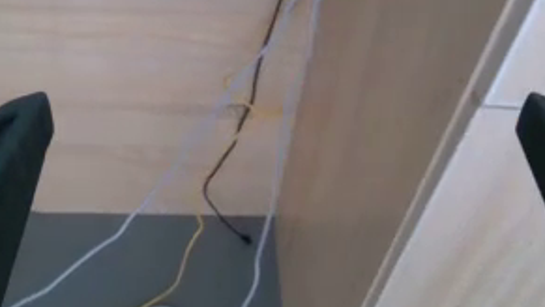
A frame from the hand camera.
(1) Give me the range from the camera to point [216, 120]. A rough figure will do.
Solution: 115 centimetres
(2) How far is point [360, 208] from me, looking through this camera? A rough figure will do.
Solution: 72 centimetres
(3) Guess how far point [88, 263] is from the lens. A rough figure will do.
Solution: 125 centimetres
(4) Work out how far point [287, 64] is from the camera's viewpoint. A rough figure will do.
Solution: 105 centimetres
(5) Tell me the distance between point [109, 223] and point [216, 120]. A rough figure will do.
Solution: 36 centimetres
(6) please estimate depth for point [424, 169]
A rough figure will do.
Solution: 55 centimetres
